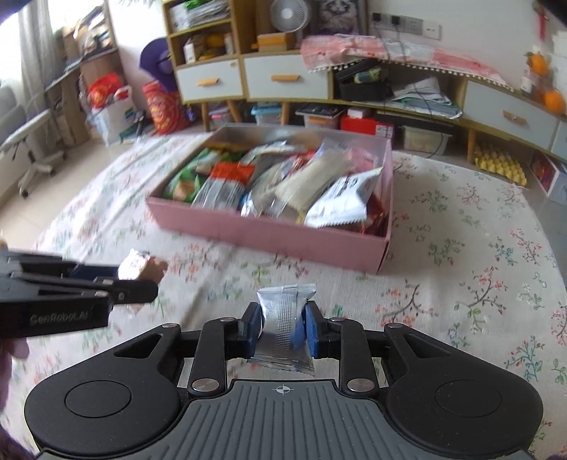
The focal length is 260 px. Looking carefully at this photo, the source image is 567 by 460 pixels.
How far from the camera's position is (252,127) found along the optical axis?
14.42 inches

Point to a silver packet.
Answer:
(285,327)

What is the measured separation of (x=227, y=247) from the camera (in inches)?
10.27

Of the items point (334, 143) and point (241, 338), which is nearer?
point (241, 338)

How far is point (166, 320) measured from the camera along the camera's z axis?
0.207 m

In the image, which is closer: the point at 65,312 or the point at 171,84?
the point at 65,312

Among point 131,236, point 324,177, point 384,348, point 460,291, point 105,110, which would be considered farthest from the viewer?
point 105,110

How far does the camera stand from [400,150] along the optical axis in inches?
39.18

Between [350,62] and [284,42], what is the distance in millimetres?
275

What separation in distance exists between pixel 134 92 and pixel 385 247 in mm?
1939

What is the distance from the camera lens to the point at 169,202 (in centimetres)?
25.0

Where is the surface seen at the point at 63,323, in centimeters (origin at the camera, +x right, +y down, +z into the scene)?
(-10.3, 3.7, 8.7)

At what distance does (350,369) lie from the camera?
64mm

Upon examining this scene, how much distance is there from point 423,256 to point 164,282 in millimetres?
254

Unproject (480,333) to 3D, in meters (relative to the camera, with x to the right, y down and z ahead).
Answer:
(0.168, 0.076, 0.171)

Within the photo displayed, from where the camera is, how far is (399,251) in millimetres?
242

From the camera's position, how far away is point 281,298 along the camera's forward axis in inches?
5.25

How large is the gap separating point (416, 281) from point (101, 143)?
223.0 cm
